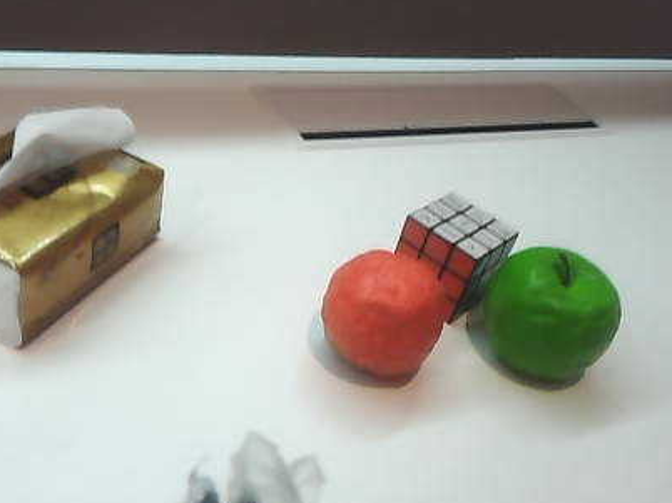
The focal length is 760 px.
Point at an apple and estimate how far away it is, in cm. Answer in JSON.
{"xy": [554, 311], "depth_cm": 44.7}
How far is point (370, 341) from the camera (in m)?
0.425
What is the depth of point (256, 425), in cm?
41.0
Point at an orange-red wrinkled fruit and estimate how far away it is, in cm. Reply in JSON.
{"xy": [386, 308], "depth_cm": 41.8}
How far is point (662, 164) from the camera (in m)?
0.798
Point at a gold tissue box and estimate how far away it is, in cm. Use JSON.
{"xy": [7, 269], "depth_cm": 39.0}
